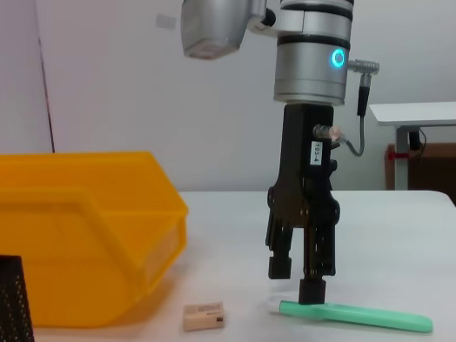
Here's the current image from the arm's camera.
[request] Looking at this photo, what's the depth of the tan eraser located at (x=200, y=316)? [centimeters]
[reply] Roughly 41.7 cm.
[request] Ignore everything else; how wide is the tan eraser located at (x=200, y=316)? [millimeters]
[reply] I'd say 20 mm.
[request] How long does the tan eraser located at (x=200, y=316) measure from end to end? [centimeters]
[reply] 3.1 cm end to end.
